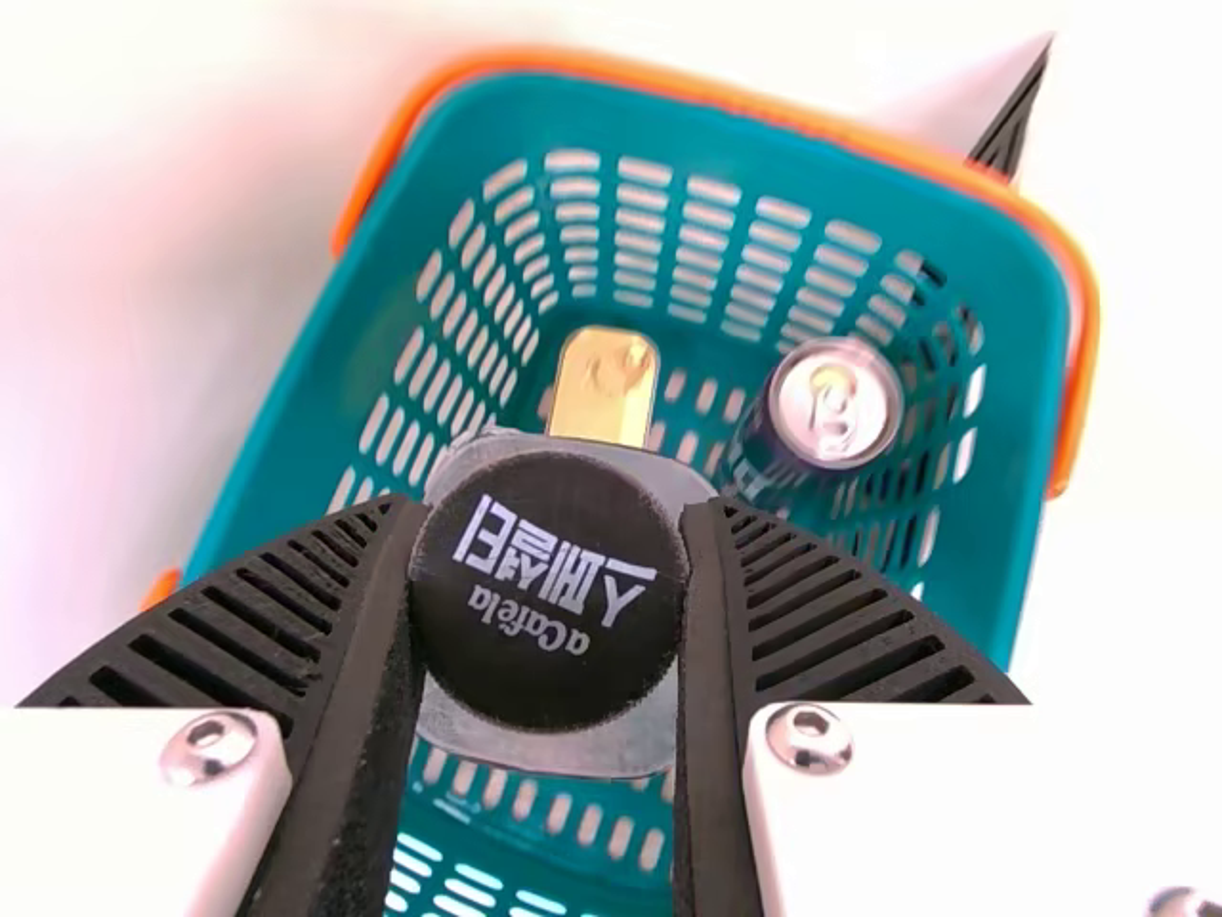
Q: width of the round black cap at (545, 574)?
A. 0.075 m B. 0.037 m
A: B
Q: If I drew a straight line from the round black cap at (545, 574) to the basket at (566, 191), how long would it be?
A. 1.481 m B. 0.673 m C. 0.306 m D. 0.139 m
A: C
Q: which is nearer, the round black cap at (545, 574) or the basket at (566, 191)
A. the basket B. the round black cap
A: B
